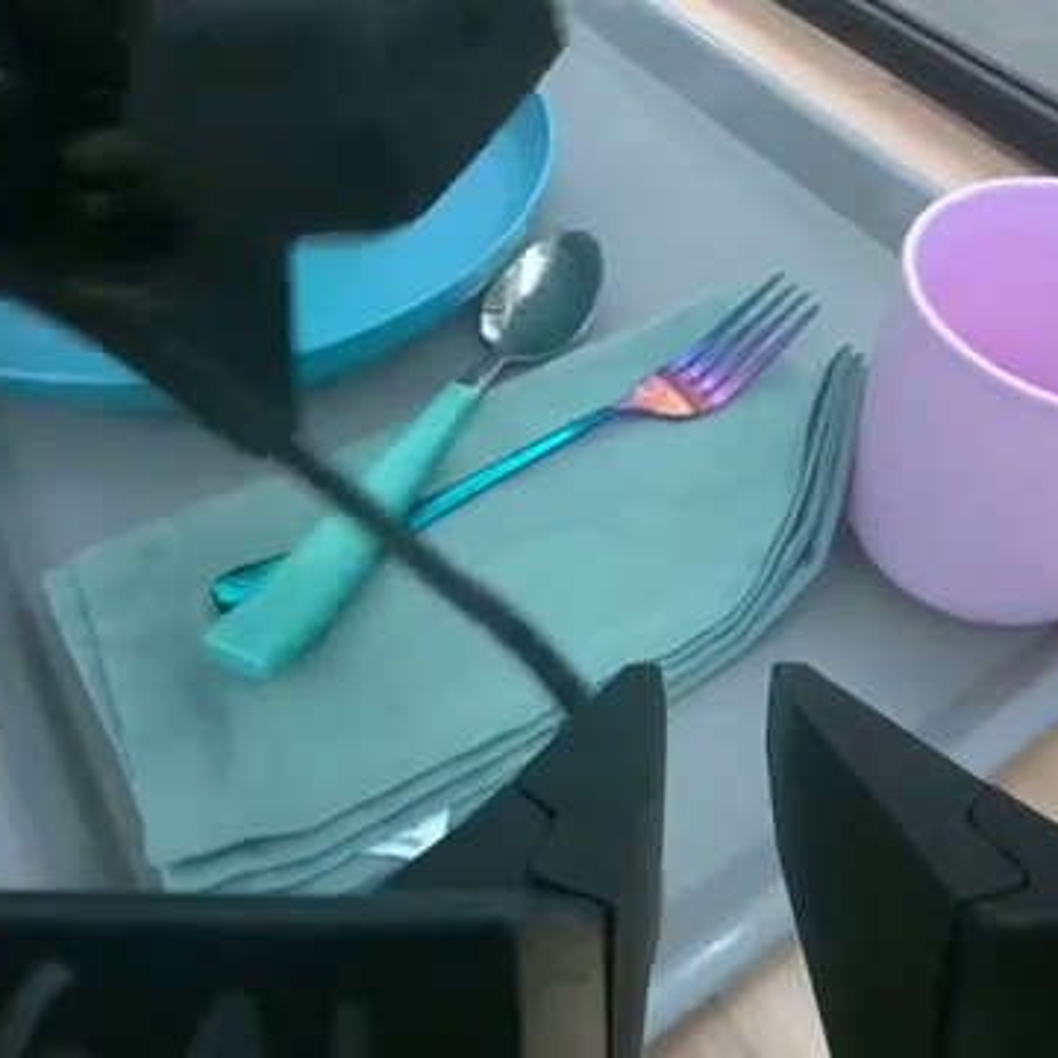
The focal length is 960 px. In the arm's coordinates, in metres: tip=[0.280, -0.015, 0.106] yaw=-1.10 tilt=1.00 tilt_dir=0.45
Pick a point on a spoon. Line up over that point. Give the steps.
Spoon: pixel (427, 442)
Going straight down, the gripper lands at: (647, 960)
Error right in the picture ≈ -0.066 m
Error up in the picture ≈ 0.145 m
Picture right, in the arm's axes = (cos(yaw), sin(yaw)) = (cos(-1.10), sin(-1.10)) = (0.454, -0.891)
Picture up, in the arm's axes = (-sin(yaw), cos(yaw)) = (0.891, 0.454)
Move = error right × picture right + error up × picture up = -0.066 × (0.454, -0.891) + 0.145 × (0.891, 0.454) = (0.099, 0.125) m
Goal = tip + move = (0.280, -0.015) + (0.099, 0.125) = (0.379, 0.110) m
Length of the move = √(0.099² + 0.125²) = 0.159 m
Lined up to begin with (within 0.02 m)? 0.159 ≥ 0.02, so no
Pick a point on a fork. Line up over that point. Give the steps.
Fork: pixel (621, 398)
Going straight down, the gripper lands at: (647, 960)
Error right in the picture ≈ -0.008 m
Error up in the picture ≈ 0.172 m
Picture right, in the arm's axes = (cos(yaw), sin(yaw)) = (cos(-1.10), sin(-1.10)) = (0.454, -0.891)
Picture up, in the arm's axes = (-sin(yaw), cos(yaw)) = (0.891, 0.454)
Move = error right × picture right + error up × picture up = -0.008 × (0.454, -0.891) + 0.172 × (0.891, 0.454) = (0.150, 0.085) m
Goal = tip + move = (0.280, -0.015) + (0.150, 0.085) = (0.430, 0.070) m
Length of the move = √(0.150² + 0.085²) = 0.172 m
Lined up to begin with (within 0.02 m)? 0.172 ≥ 0.02, so no
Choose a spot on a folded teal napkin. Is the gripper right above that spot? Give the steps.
Folded teal napkin: pixel (559, 589)
Going straight down, the gripper lands at: (647, 960)
Error right in the picture ≈ -0.024 m
Error up in the picture ≈ 0.099 m
Picture right, in the arm's axes = (cos(yaw), sin(yaw)) = (cos(-1.10), sin(-1.10)) = (0.454, -0.891)
Picture up, in the arm's axes = (-sin(yaw), cos(yaw)) = (0.891, 0.454)
Move = error right × picture right + error up × picture up = -0.024 × (0.454, -0.891) + 0.099 × (0.891, 0.454) = (0.077, 0.066) m
Goal = tip + move = (0.280, -0.015) + (0.077, 0.066) = (0.357, 0.051) m
Length of the move = √(0.077² + 0.066²) = 0.101 m
Lined up (within 0.02 m)? 0.101 ≥ 0.02, so no
